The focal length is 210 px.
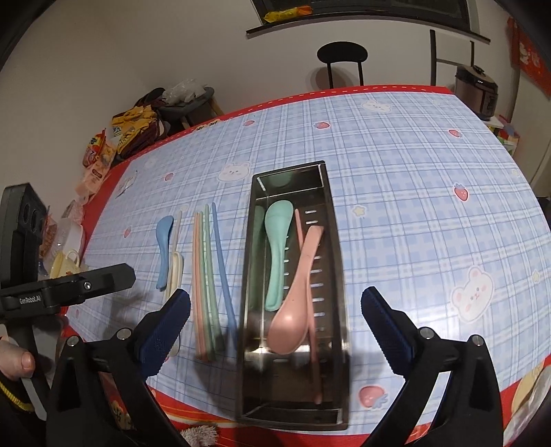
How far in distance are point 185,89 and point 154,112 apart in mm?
198

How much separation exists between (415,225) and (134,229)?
500 mm

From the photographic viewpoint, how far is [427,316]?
157 mm

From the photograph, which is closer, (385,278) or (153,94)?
(385,278)

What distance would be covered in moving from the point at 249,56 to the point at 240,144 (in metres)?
0.92

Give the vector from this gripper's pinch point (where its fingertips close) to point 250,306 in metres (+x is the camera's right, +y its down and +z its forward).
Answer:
(-0.024, 0.038, 0.063)

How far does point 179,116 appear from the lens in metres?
0.92

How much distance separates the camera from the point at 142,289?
0.29 meters

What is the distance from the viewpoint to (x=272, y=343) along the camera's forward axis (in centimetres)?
17.9

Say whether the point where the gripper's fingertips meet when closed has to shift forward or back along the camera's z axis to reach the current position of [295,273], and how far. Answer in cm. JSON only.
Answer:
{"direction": "forward", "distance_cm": 8.2}

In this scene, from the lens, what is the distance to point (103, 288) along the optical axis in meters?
0.11

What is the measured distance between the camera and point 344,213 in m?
0.25

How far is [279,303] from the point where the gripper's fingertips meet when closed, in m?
0.09

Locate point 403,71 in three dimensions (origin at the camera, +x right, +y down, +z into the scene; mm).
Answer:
(766, -932, 814)

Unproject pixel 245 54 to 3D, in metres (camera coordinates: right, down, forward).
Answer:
(-0.162, -0.969, 0.874)

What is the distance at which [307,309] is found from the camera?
195 millimetres

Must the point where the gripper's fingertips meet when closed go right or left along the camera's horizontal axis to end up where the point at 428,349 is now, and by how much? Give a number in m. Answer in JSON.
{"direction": "right", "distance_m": 0.055}

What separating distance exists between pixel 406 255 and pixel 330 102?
0.38 meters

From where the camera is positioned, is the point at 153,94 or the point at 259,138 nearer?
the point at 259,138

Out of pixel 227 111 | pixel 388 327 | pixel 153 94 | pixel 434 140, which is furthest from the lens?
pixel 227 111

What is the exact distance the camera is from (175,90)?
86.3 centimetres

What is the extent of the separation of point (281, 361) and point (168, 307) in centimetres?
14.9

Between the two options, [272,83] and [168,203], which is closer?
[168,203]

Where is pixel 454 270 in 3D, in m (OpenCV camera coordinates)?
(0.198, 0.046, 0.167)

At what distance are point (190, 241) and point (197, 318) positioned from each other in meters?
0.12

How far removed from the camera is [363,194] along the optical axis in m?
0.26

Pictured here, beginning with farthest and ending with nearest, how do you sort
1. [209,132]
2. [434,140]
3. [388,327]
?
[209,132] → [434,140] → [388,327]
